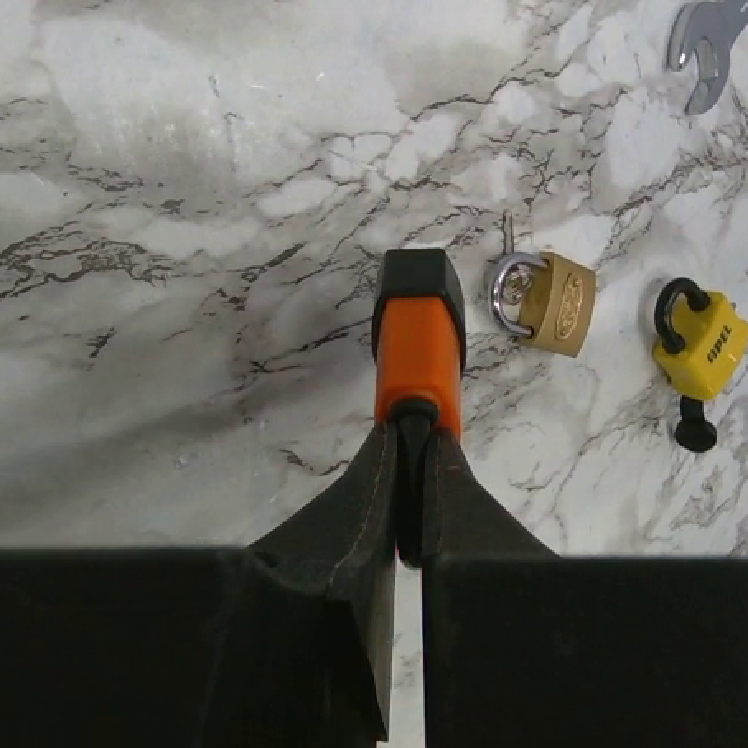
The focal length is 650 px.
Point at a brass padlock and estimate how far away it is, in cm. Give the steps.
Pixel: (559, 295)
Endpoints: (528, 343), (554, 254)
Size in pixels = sqrt((554 - 528)**2 + (343 - 254)**2) = 93 px
Real size ~ 3.5 cm
Distance = focal length * real size / size in pixels = 650 * 3.5 / 93 = 24.5 cm
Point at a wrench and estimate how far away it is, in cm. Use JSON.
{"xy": [709, 27], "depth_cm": 30.9}
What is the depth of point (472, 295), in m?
0.23
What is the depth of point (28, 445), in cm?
14.1
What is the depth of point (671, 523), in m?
0.39
